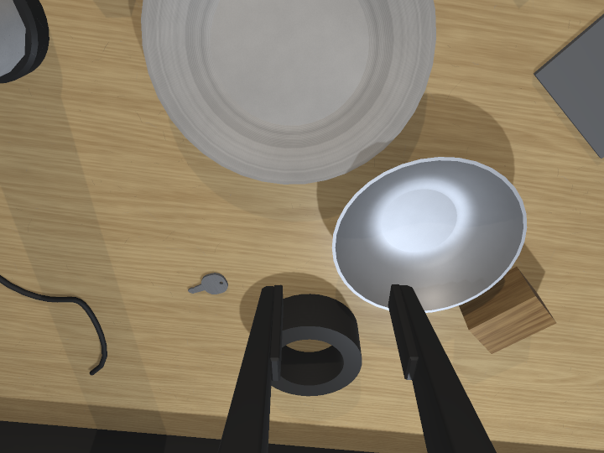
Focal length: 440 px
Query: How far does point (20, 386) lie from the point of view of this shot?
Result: roughly 57.8 cm
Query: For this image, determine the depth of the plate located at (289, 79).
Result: roughly 34.9 cm
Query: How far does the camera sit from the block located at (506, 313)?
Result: roughly 43.2 cm
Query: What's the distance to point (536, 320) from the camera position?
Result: roughly 43.8 cm
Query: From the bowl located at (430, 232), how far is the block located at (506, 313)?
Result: roughly 11.0 cm
